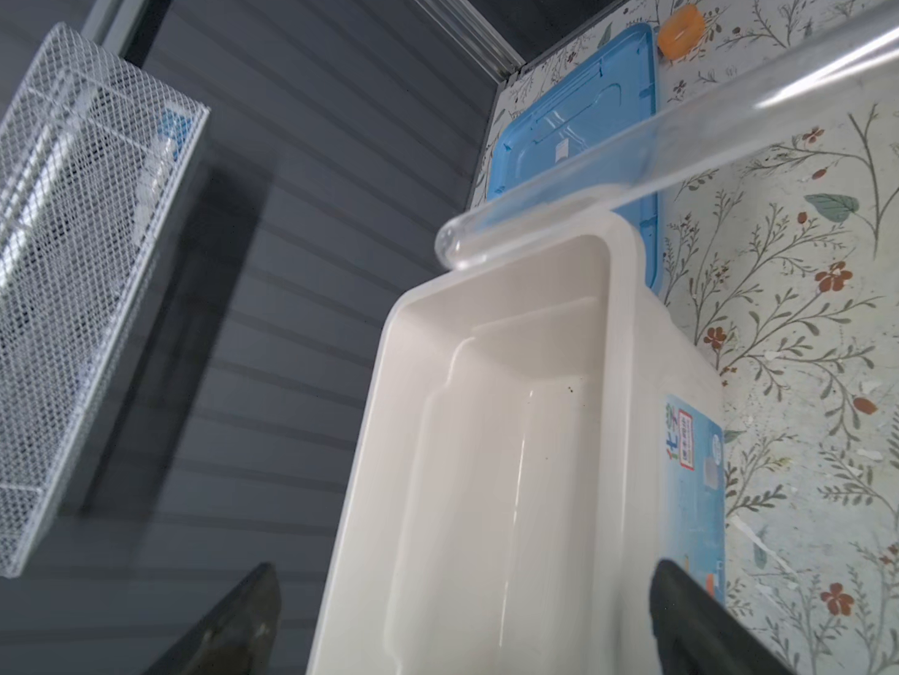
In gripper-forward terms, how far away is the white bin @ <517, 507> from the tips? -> 9.3in forward.
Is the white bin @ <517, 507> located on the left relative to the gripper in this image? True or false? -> False
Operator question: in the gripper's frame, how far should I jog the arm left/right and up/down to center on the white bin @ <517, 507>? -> 2.2in right, 8.8in down.
